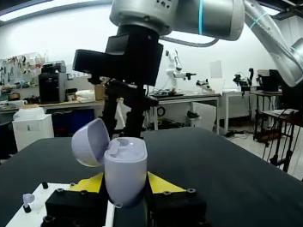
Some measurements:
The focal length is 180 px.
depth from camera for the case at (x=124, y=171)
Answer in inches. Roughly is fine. 4 inches
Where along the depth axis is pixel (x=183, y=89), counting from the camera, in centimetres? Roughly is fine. 295 centimetres
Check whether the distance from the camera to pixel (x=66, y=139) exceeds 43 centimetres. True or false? true
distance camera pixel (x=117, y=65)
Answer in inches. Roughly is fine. 8 inches
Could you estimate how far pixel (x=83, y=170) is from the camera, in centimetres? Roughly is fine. 39 centimetres
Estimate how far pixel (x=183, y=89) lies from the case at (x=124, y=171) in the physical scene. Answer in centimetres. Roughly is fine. 293 centimetres
